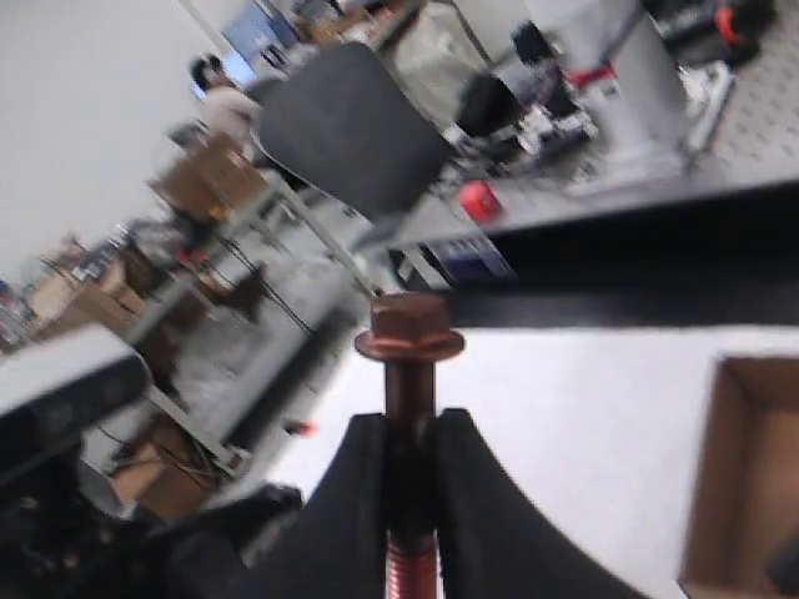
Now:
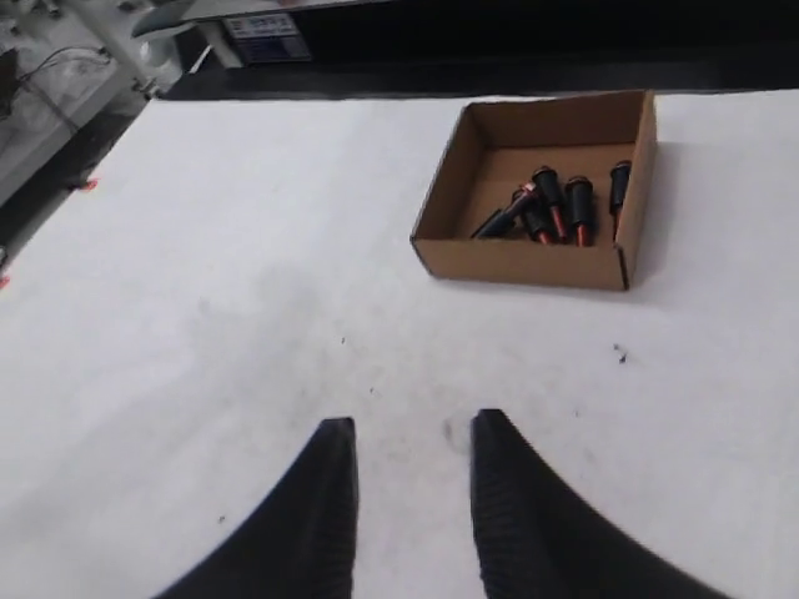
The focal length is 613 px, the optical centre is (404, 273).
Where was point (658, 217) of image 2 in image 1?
out of view
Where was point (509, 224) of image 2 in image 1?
out of view
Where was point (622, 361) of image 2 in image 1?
out of view
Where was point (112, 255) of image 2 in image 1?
hidden
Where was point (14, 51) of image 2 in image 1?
[262, 265]
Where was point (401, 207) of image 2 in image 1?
[643, 489]
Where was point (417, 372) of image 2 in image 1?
out of view
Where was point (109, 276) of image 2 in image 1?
hidden
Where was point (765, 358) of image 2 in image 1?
out of view
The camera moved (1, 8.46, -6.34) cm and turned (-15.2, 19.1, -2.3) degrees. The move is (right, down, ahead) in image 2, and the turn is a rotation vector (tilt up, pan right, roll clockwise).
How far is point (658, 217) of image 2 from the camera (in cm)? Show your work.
Match in image 1: out of view, so can't triangulate
Depth by eye ≈ 42.0 cm
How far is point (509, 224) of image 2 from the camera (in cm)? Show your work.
Match in image 1: out of view, so can't triangulate
Depth by eye ≈ 45.9 cm
